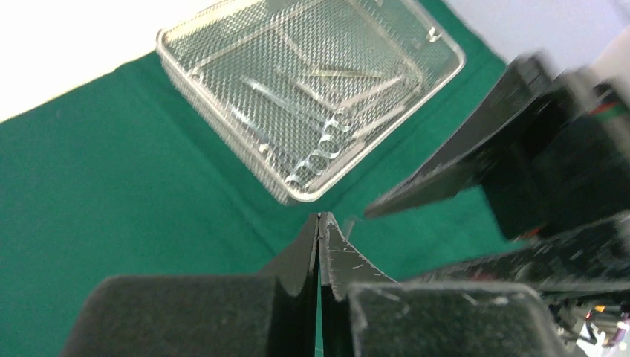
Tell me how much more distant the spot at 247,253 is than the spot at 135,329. about 0.332 meters
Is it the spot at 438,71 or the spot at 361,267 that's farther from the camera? the spot at 438,71
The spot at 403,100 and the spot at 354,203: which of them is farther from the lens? the spot at 403,100
